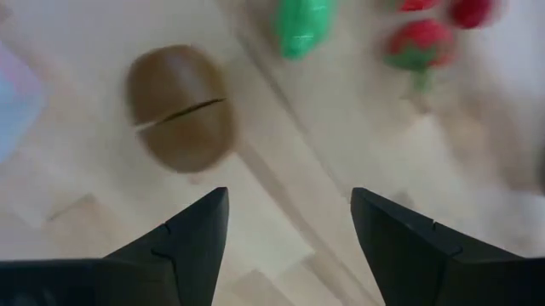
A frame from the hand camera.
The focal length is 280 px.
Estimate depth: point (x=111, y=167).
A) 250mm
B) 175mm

B) 175mm

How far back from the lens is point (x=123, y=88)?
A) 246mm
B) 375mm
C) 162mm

C) 162mm

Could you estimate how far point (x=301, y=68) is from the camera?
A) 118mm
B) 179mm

B) 179mm

